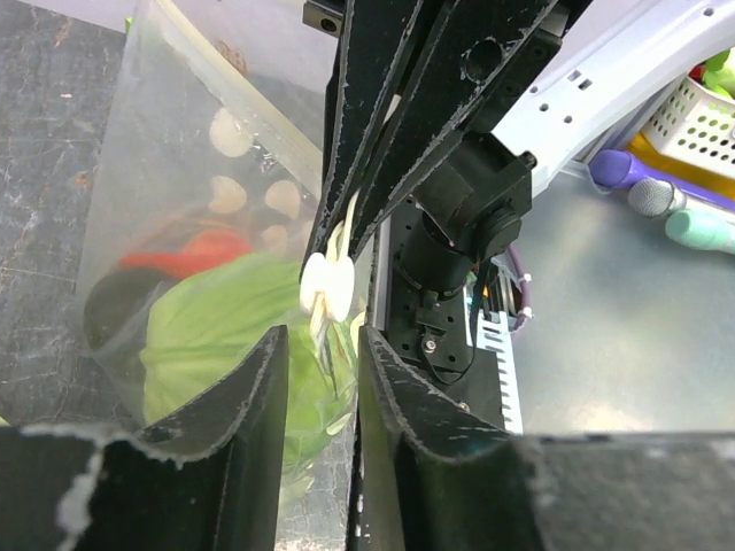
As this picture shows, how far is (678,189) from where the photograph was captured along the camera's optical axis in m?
0.635

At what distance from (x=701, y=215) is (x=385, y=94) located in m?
0.632

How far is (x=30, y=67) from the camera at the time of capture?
1.575 ft

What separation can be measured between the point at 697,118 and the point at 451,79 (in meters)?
0.612

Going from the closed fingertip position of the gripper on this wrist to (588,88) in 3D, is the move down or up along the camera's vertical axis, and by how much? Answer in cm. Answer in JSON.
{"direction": "up", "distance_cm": 14.6}

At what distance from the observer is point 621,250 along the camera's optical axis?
60.0 centimetres

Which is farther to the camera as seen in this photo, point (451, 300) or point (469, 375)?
point (451, 300)

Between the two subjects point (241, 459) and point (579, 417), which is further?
point (579, 417)

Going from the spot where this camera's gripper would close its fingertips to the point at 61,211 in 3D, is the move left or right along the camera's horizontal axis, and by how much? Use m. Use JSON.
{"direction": "left", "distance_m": 0.235}

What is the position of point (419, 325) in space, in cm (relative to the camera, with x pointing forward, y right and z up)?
(41.4, 4.2, -4.1)

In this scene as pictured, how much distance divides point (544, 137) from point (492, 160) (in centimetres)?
3.8

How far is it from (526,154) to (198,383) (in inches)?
10.44

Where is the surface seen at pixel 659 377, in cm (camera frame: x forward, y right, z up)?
(48.5, 27.4, -9.6)

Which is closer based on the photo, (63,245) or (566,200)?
(63,245)

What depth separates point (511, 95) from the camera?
16.4cm

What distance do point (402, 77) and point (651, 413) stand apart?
439 mm

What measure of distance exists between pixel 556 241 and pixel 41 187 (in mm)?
515

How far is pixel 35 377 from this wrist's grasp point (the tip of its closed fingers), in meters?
0.255

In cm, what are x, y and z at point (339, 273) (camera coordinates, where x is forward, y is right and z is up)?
(14.0, -0.8, 0.0)

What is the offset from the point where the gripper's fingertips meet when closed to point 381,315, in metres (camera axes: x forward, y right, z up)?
(0.274, 0.025, -0.015)

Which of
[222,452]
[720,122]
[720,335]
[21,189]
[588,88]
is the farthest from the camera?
[720,122]

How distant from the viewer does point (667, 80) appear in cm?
35.9

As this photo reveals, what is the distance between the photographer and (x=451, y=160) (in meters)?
0.363

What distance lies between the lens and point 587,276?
549 mm

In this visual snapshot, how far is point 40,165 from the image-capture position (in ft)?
1.332

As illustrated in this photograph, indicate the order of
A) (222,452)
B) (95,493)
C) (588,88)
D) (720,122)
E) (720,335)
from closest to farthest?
(95,493), (222,452), (588,88), (720,335), (720,122)

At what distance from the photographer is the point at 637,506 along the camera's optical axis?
32 millimetres
